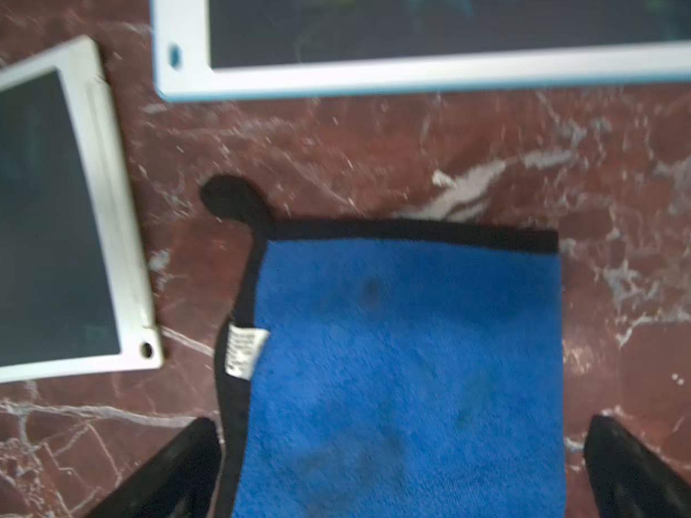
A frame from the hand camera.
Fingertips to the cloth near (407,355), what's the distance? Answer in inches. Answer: approx 2.5 inches
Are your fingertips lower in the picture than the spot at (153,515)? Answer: no
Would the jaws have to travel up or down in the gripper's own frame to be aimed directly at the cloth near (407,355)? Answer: down
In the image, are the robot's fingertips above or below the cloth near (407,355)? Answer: below
